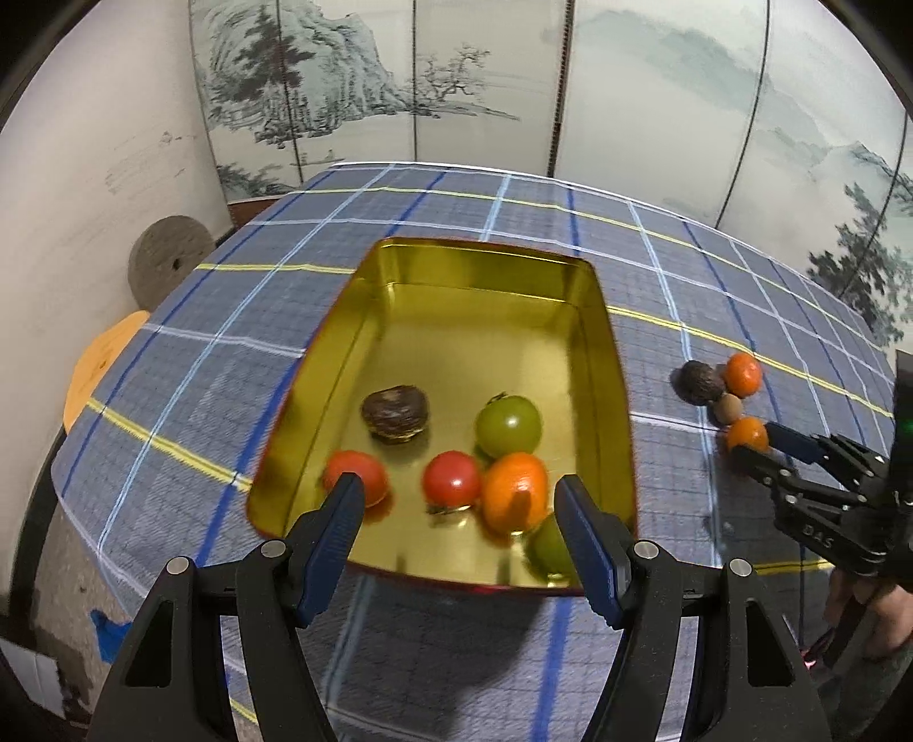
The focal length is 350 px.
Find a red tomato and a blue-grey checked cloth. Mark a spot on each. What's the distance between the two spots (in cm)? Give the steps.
Red tomato: pixel (451, 480), depth ~ 16.6 cm
Blue-grey checked cloth: pixel (178, 480), depth ~ 17.9 cm
Gap in the image plane ~ 19.1 cm
Depth gap = 17.9 - 16.6 = 1.3 cm
Straight-line distance = sqrt(gap in the image plane**2 + depth gap**2) = sqrt(19.1**2 + 1.3**2) = 19.1 cm
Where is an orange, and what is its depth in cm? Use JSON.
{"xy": [514, 488], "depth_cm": 15.4}
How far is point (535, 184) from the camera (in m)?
0.482
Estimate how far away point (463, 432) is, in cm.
21.3
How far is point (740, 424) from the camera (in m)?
0.189
